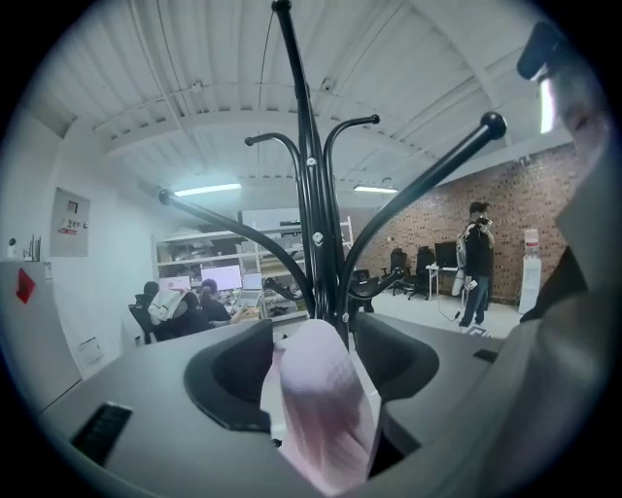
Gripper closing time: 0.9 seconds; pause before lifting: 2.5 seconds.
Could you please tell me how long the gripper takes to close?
The gripper takes 0.9 seconds to close.
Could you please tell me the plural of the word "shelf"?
Shelves
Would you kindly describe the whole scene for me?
A wide, round view shows a black stand with curved arms close to the camera, with a soft-looking pink item held in front of it. Behind it is a bright room with people near computer screens on the left and a person standing on the right. There is a brick-patterned wall on the right and long lights on the pale ceiling.
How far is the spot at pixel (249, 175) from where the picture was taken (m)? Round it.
2.4m.
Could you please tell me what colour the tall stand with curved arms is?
The tall stand with curved arms is black.
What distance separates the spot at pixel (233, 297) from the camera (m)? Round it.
1.9m.
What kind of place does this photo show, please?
An indoor office or workshop
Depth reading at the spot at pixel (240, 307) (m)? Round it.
1.6m.
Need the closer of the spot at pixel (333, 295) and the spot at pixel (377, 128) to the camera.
The spot at pixel (333, 295).
